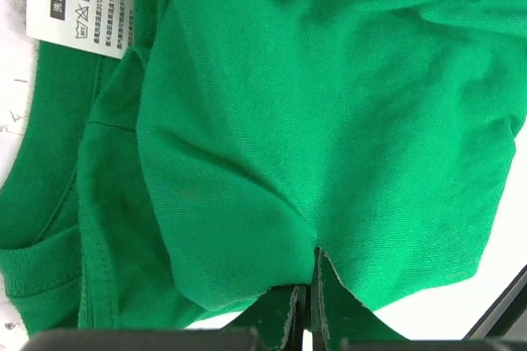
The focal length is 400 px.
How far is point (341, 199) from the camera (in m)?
0.155
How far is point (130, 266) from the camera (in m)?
0.136
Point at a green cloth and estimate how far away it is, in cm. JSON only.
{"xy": [289, 111], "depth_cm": 12.9}
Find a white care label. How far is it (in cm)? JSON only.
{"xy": [80, 8], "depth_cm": 12.4}
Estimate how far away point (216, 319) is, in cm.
18.1
